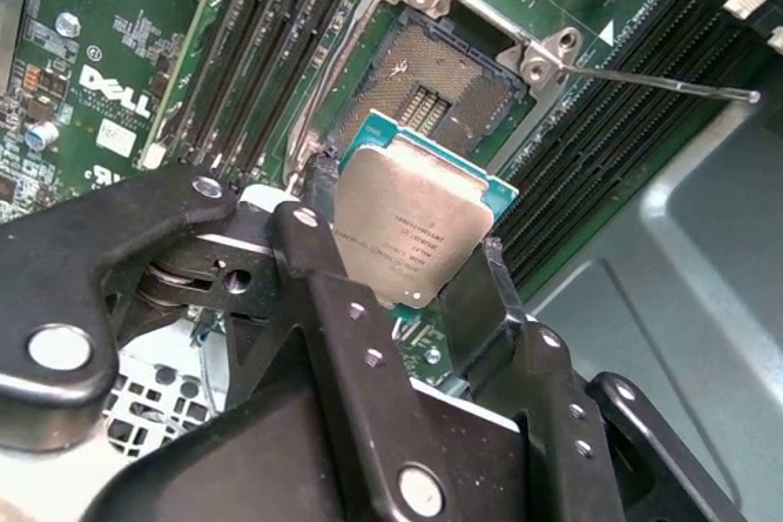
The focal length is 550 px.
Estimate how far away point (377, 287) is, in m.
0.158
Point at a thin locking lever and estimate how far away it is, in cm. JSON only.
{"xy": [662, 81], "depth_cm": 14.3}
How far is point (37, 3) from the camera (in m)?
0.181
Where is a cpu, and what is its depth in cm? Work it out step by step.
Pixel: (414, 212)
Opposite edges: (338, 181), (468, 256)
Apparent span = √((468 − 338)² + (256 − 181)²) = 150 px
Physical span ≈ 4.2 cm
Depth = focal length × physical span ÷ apparent span = 550 × 4.2 ÷ 150 = 15.4 cm
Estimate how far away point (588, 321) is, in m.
0.211
